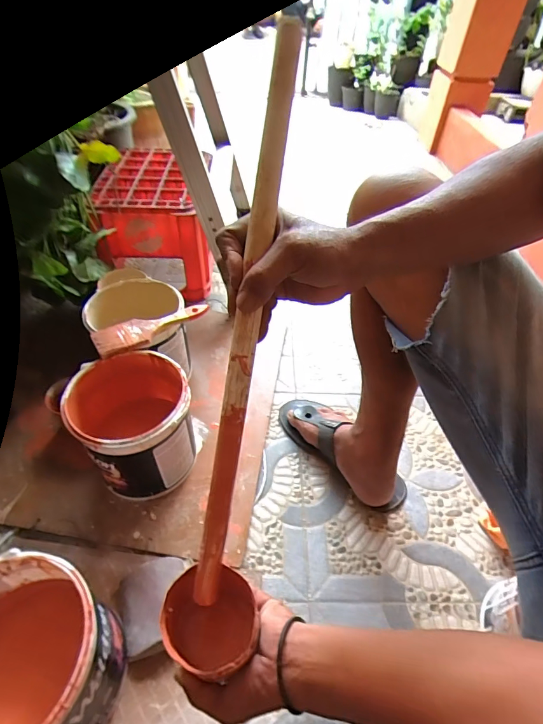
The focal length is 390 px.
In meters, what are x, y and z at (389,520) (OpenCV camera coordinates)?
(0.203, 0.272, 0.663)

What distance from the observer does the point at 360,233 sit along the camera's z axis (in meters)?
0.33

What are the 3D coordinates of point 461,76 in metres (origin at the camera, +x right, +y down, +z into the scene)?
(0.814, -1.223, 1.652)

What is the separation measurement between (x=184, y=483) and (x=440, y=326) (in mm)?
495

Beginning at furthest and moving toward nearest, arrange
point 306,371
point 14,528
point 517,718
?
1. point 306,371
2. point 14,528
3. point 517,718

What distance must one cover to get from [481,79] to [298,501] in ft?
6.36

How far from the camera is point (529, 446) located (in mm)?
379

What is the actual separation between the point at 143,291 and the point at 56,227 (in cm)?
22.1

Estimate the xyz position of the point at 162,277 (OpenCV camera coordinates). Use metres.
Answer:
(-0.336, -0.262, 1.188)

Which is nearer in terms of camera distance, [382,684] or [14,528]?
[382,684]

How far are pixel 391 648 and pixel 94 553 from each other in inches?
18.81

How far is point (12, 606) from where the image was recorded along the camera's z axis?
47.1cm

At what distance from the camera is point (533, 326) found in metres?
0.41

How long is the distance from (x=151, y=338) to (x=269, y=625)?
0.46 metres

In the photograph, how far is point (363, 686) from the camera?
11.85 inches

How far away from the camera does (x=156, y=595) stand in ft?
1.76

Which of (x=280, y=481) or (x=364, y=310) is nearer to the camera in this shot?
(x=364, y=310)

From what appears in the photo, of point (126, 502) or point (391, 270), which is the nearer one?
point (391, 270)

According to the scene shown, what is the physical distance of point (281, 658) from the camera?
13.73 inches

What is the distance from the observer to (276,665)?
34.7 centimetres

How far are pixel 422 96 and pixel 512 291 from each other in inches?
95.55

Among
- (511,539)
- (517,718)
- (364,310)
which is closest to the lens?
(517,718)

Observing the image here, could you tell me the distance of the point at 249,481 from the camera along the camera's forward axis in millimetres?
684
